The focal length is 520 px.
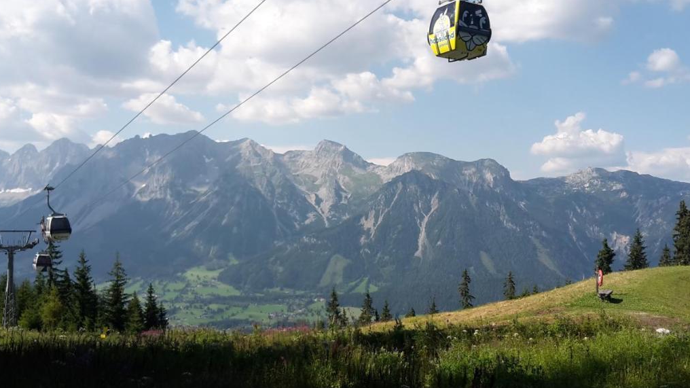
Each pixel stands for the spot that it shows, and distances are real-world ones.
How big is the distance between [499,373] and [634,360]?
9.84ft

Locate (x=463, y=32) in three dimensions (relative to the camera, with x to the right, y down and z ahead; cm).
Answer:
(325, -444, 1470)

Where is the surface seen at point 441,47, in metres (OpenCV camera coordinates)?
(2.78, -4.19, 15.32)

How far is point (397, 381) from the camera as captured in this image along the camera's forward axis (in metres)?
8.33

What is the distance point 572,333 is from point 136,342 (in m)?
11.3

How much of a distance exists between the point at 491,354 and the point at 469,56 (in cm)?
867

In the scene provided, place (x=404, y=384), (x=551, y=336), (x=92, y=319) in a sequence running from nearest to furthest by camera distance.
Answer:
1. (x=404, y=384)
2. (x=551, y=336)
3. (x=92, y=319)

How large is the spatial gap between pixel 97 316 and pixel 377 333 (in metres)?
62.7

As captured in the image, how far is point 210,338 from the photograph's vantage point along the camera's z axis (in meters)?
12.3

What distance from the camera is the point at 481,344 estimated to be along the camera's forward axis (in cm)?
1247

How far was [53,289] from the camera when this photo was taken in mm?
61572

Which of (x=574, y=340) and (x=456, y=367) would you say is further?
(x=574, y=340)

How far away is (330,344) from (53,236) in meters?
27.9

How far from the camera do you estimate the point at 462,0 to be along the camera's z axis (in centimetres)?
1485

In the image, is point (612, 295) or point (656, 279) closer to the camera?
point (612, 295)

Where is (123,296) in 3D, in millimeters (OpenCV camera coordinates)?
(-28668, 13308, 66439)

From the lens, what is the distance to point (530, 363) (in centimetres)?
1020

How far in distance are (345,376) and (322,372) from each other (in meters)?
0.38

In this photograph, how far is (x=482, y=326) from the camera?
16.2 metres

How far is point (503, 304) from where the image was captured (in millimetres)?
31204

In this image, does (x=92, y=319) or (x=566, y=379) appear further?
(x=92, y=319)

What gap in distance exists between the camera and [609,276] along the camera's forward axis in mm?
37329

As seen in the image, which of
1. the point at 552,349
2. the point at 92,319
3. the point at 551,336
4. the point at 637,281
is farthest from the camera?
the point at 92,319
